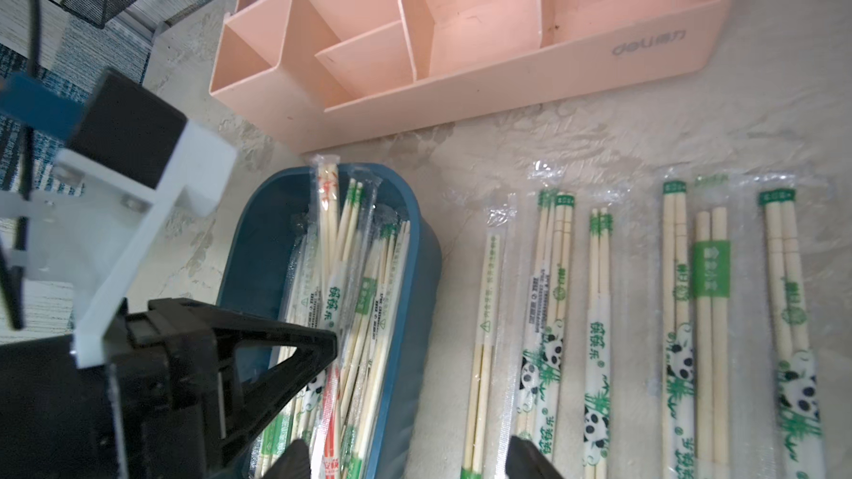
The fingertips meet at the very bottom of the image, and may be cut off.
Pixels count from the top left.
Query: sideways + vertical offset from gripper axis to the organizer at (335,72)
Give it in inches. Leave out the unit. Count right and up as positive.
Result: [-2.5, 4.5]
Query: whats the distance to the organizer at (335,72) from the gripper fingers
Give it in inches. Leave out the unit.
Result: 10.7
